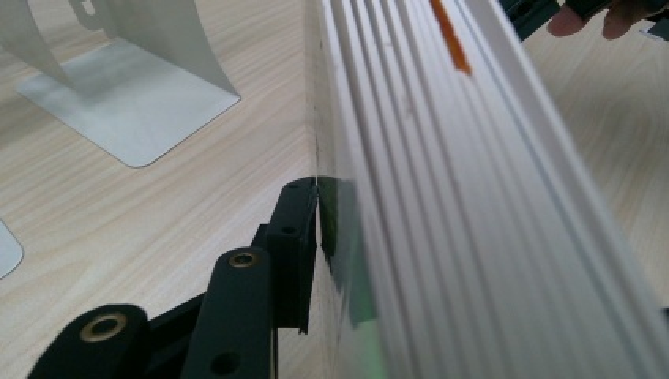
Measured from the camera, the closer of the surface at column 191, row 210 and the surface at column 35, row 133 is the surface at column 191, row 210.
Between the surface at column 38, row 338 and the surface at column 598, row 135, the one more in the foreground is the surface at column 38, row 338.
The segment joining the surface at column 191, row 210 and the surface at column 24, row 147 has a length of 11.7 cm.
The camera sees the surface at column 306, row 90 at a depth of 24.9 cm.
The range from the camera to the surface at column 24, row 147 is 20.1 cm.
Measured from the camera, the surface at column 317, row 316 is 14.5 cm away.
